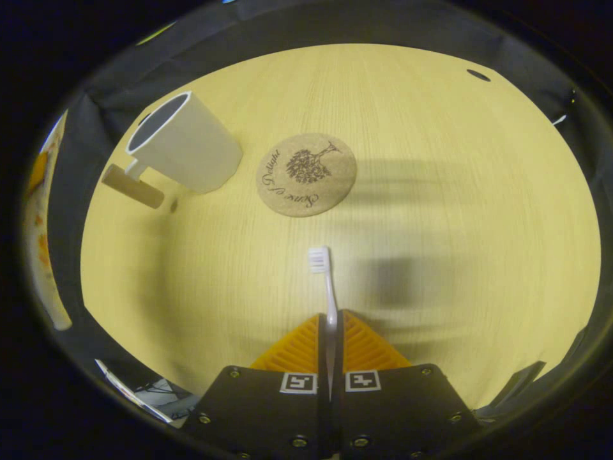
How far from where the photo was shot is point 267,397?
55 millimetres

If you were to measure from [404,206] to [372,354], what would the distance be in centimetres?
12.8

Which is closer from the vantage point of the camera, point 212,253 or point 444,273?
point 444,273

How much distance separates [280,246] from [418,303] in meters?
0.125

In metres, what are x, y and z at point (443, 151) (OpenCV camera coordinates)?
(0.128, -0.090, 0.158)

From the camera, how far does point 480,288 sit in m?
0.122

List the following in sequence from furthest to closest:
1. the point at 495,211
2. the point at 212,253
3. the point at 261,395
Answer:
the point at 212,253
the point at 495,211
the point at 261,395

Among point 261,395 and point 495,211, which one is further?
point 495,211

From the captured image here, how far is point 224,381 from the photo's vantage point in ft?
0.204

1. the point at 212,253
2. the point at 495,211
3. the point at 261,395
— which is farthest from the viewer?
the point at 212,253

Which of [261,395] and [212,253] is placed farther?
[212,253]

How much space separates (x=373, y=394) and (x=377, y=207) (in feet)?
0.483

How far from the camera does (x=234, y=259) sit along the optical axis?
0.186 metres

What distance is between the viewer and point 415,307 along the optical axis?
5.33 inches

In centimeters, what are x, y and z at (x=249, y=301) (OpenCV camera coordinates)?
(-5.2, 7.0, 17.2)

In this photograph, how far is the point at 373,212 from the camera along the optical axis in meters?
0.163

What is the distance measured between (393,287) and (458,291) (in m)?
0.057

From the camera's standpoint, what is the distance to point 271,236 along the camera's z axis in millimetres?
181

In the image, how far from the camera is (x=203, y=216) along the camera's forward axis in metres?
0.211

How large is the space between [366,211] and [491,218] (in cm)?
11.6

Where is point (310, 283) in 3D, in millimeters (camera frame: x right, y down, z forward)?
(3, 48, 161)

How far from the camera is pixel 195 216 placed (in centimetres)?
21.5

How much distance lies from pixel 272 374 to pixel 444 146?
0.241m
